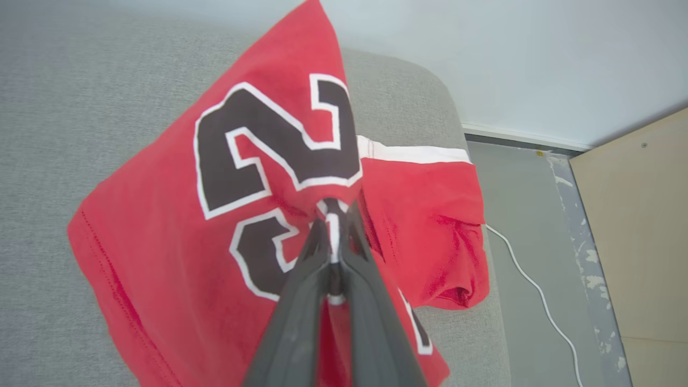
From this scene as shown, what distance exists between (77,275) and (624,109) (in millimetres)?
1160

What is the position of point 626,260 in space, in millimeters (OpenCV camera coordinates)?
(912, 155, 813)

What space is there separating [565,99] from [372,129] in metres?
0.668

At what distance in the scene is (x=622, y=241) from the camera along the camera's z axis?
0.825 m

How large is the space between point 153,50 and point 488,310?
1.470 ft

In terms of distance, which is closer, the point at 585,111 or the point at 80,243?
the point at 80,243

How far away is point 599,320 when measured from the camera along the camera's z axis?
0.798 metres

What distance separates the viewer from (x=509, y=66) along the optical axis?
550 mm

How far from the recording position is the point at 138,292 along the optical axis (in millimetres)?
175

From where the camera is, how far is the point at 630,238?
803mm

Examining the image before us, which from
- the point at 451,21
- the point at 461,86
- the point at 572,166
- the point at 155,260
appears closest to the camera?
the point at 155,260

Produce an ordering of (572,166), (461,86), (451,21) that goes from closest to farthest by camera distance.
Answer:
(451,21) → (461,86) → (572,166)

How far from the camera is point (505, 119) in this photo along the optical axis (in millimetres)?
729

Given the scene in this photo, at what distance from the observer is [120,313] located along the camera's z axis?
0.180m

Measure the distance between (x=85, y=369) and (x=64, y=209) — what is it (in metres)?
0.117

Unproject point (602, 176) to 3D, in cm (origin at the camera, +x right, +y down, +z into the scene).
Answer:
(89.2, -12.7, 88.2)

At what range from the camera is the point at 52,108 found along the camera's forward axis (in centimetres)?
21.2

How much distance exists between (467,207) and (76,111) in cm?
36.6

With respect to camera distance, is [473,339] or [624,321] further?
[624,321]

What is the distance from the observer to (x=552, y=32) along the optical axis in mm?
472

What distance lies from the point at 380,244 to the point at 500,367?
210mm

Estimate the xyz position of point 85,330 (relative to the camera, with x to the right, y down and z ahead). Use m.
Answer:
(-0.181, 0.083, 0.178)
